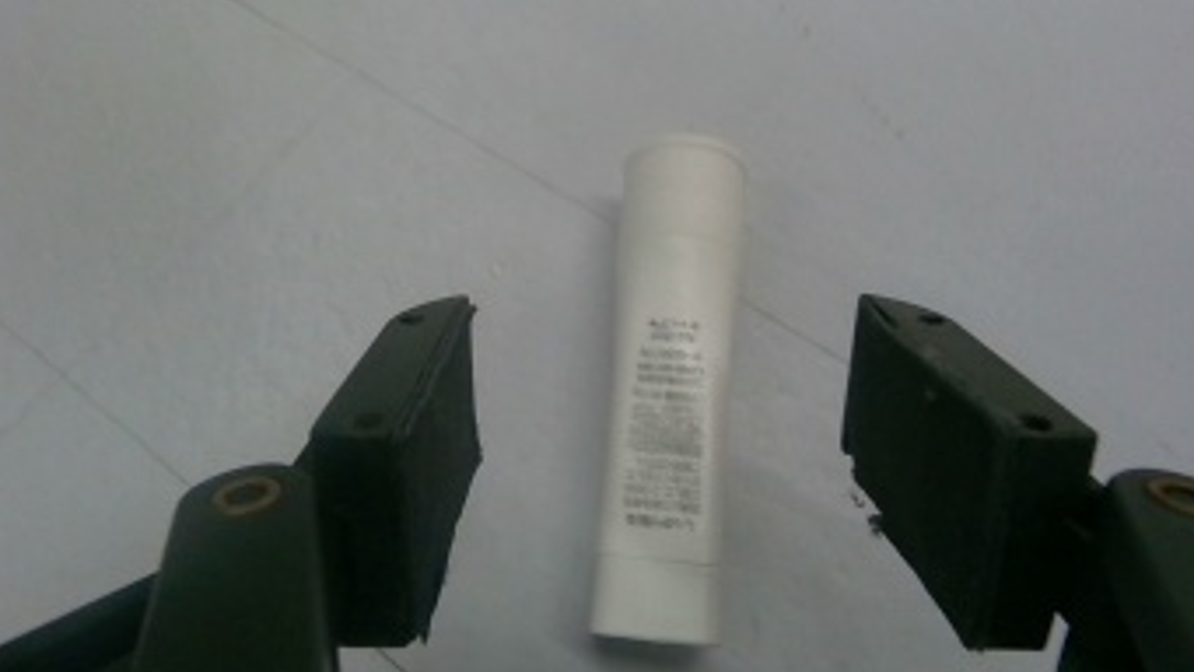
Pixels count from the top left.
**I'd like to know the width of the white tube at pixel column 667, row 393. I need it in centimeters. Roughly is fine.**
2cm.

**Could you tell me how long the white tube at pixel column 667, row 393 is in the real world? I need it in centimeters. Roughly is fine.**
9cm.

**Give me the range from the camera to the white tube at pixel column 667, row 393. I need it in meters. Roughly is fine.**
0.13m.

